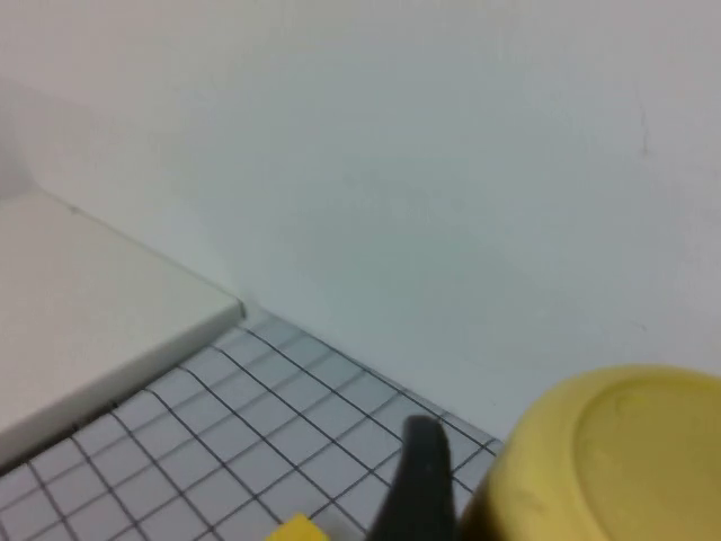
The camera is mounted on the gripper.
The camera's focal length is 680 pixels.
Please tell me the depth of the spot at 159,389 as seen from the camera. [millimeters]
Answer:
about 631 millimeters
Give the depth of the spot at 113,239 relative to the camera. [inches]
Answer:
about 37.3 inches
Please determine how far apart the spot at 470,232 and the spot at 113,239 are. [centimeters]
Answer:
about 63.8 centimeters
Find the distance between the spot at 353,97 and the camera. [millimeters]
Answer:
about 481 millimeters
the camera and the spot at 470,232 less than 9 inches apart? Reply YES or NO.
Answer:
NO
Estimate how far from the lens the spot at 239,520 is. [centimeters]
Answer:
about 48.7 centimeters
